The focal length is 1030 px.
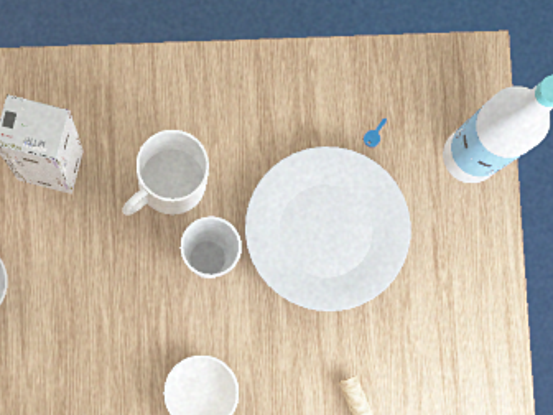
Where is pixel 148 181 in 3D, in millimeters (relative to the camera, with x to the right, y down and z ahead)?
(-170, -34, 1373)

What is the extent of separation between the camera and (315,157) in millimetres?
1386

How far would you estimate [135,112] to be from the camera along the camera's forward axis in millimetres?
1392

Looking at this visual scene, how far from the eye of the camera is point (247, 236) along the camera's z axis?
1353mm

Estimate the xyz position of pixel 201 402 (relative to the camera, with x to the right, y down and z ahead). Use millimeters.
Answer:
(-97, 254, 1327)

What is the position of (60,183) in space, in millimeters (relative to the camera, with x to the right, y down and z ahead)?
(-276, -31, 1308)

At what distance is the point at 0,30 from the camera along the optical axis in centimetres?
225.7

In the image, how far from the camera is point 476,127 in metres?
1.28

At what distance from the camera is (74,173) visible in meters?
1.35

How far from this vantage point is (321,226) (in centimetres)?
138.6

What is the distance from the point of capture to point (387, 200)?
1389 mm

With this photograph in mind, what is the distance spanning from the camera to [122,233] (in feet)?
4.46
